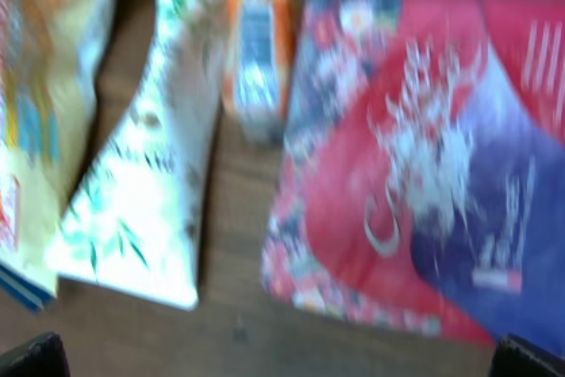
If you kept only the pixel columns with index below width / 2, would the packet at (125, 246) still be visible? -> Yes
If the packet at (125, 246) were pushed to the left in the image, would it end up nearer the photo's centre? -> No
